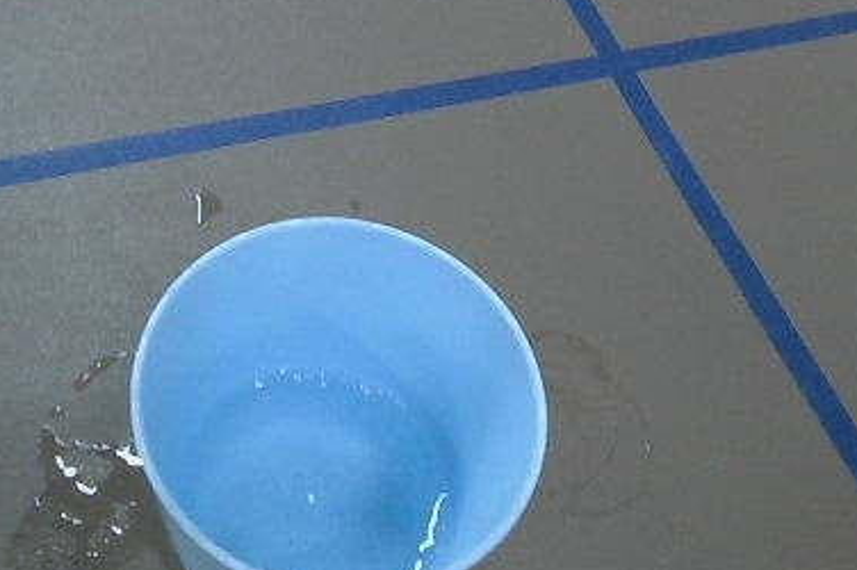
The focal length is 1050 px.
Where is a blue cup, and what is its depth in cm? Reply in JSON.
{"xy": [340, 404], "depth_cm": 25.8}
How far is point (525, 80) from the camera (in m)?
0.361
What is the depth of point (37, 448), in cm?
26.6
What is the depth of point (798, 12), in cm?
39.9
